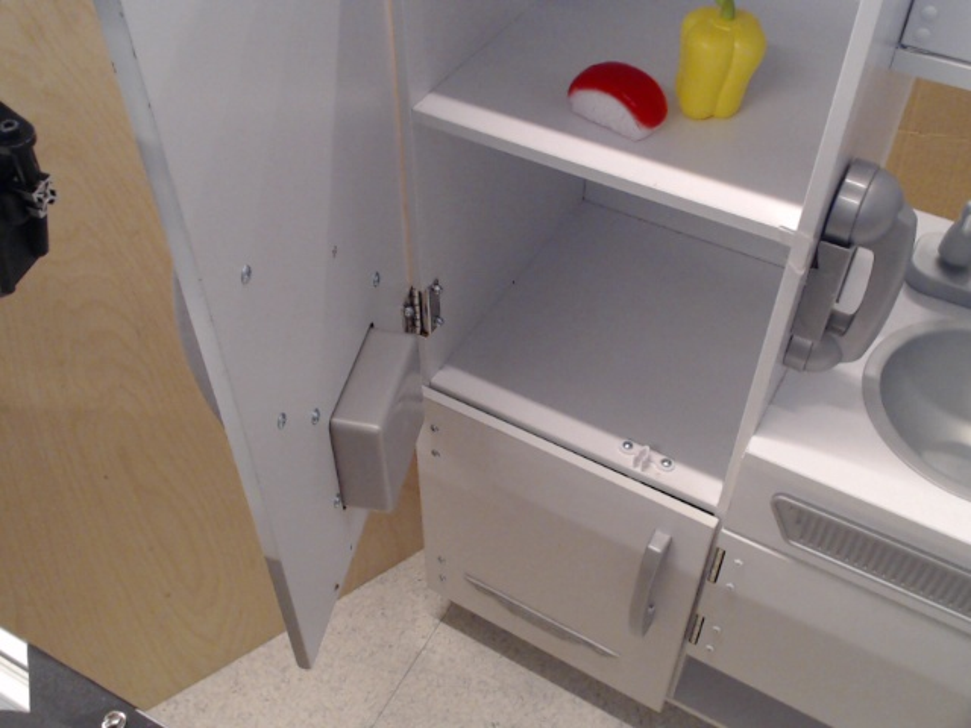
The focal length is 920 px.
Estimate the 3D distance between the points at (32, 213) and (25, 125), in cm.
2.9
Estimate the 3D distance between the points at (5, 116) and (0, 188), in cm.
2.2
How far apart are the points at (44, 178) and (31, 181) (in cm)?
0.4
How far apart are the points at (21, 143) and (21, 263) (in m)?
0.06
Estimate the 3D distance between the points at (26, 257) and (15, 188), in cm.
4.4
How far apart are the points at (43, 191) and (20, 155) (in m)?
0.01
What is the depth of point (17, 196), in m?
0.29
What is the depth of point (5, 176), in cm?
28.4
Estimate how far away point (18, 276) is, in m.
0.32
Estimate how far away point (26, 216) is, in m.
0.32
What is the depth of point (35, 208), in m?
0.29
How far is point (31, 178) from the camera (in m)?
0.28
